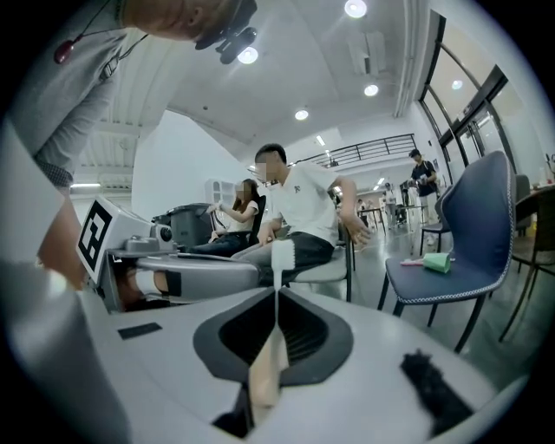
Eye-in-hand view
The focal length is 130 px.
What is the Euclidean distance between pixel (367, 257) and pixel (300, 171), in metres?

Around 1.775m

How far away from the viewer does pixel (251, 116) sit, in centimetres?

Around 456.3cm

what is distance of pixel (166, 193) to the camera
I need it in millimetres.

Around 1912mm

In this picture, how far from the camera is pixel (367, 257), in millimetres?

Around 1740mm

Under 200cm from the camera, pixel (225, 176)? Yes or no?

No

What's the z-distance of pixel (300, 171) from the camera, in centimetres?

Around 72.2cm

